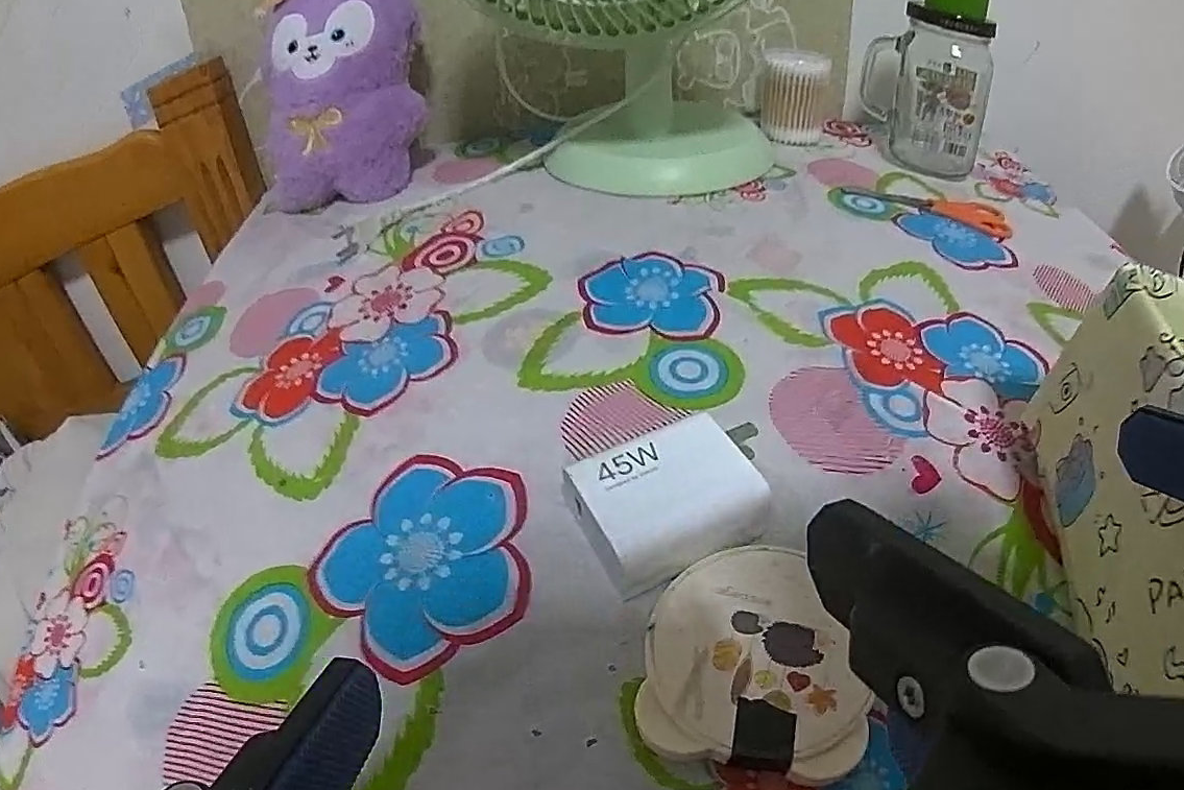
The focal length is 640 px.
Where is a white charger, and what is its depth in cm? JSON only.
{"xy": [677, 493], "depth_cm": 20.4}
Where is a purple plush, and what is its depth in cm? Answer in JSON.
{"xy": [347, 111], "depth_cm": 37.7}
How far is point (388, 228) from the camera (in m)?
0.39
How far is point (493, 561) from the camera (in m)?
0.22
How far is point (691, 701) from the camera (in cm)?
17.7
